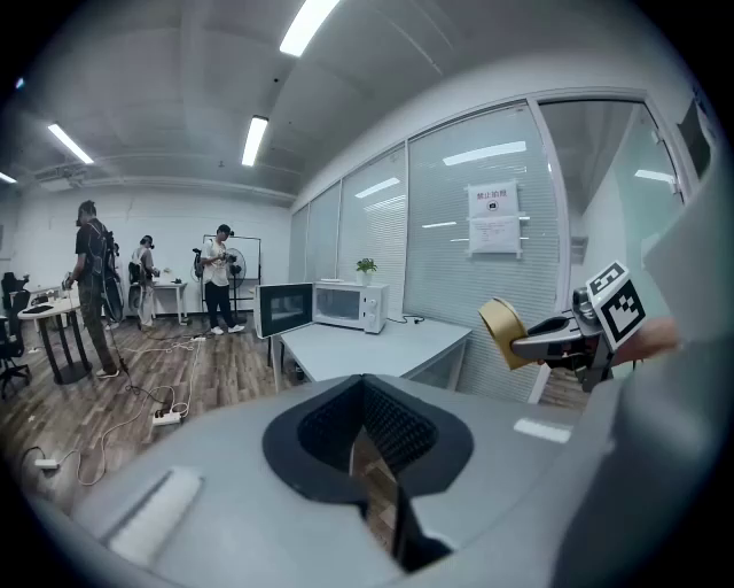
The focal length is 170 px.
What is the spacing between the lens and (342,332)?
908mm

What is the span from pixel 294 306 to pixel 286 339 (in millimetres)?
205

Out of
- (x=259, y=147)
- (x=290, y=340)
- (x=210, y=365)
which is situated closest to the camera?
(x=290, y=340)

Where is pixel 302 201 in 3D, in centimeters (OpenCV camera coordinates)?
(-135.5, -198.8, 343.8)

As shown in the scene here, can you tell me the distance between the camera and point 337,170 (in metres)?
2.378

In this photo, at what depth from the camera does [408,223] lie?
4.664ft

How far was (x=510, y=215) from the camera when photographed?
82.6 centimetres

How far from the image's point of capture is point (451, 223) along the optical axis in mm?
1141

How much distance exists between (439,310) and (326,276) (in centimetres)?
177.6

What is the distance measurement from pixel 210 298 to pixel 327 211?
2.314 m

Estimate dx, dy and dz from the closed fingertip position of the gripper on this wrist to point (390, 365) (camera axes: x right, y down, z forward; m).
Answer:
(0.087, 0.211, 0.477)

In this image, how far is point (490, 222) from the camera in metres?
0.927

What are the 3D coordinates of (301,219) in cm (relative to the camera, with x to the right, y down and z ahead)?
(-136.5, -156.7, 348.5)

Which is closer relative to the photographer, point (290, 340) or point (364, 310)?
point (290, 340)

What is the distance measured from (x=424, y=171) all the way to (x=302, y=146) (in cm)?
293.1

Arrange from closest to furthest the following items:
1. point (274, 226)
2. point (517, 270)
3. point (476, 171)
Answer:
1. point (517, 270)
2. point (476, 171)
3. point (274, 226)

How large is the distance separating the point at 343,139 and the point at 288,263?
9.599 ft

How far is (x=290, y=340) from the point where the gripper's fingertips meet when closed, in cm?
74.6

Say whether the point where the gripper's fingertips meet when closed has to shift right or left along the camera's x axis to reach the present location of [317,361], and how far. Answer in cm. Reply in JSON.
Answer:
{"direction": "left", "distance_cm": 17.7}

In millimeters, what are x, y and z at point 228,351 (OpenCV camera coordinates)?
(-1749, 779, 1844)

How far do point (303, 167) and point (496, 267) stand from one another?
4098mm

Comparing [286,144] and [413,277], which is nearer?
[413,277]

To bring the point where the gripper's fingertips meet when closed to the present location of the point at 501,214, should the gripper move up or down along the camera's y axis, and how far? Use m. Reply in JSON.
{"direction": "up", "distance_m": 0.543}

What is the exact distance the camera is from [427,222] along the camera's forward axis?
1291mm

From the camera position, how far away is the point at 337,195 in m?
2.346

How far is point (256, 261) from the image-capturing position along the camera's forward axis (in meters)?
3.429

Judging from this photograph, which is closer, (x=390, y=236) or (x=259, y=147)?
(x=390, y=236)
